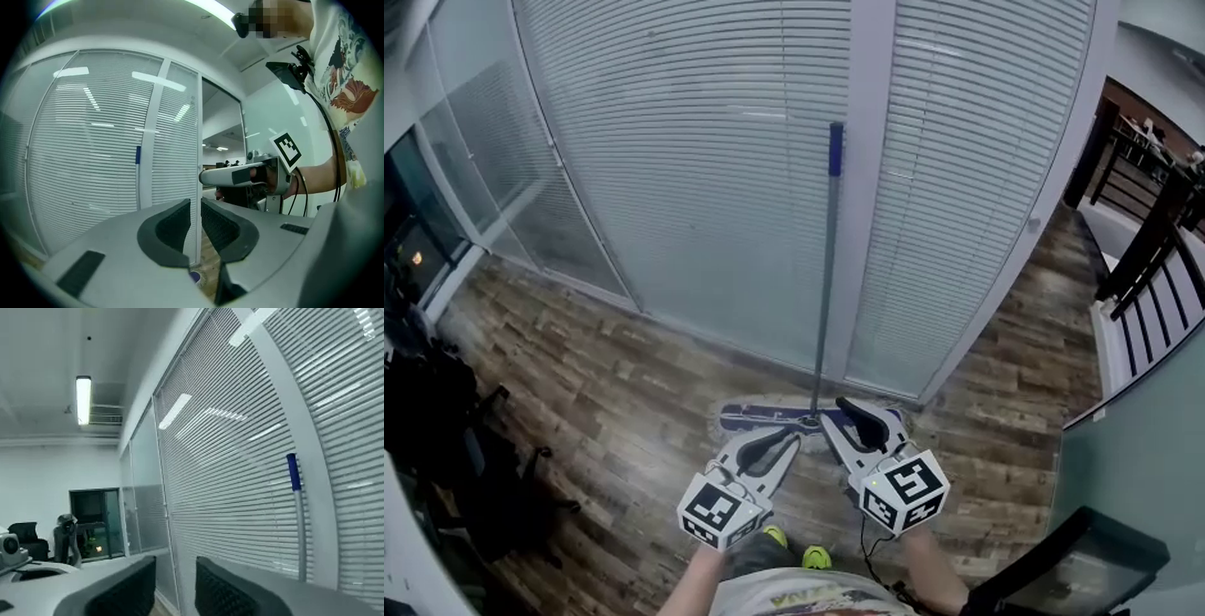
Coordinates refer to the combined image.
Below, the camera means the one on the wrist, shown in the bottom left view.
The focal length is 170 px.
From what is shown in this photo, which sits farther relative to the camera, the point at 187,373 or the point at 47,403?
the point at 47,403

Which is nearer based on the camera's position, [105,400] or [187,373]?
[187,373]

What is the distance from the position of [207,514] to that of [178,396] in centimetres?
98.3

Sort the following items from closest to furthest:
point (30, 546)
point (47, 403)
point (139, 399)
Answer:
point (30, 546) → point (139, 399) → point (47, 403)

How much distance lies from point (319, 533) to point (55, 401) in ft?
14.459

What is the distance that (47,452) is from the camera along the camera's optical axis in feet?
10.340

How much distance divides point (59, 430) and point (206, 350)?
12.987 ft

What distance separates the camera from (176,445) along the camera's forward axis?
4.625ft

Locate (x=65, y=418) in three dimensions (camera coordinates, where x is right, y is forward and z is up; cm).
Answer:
(-305.1, 337.1, 113.7)

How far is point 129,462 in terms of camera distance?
3.062 m

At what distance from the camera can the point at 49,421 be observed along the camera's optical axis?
10.411 feet

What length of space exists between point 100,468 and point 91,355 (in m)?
2.595

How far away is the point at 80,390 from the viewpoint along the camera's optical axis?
2042mm

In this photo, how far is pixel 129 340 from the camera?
2.367 m

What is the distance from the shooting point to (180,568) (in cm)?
137.3

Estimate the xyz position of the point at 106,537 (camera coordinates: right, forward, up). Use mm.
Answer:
(-2164, 3661, -1940)

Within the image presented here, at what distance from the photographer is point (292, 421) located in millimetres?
598
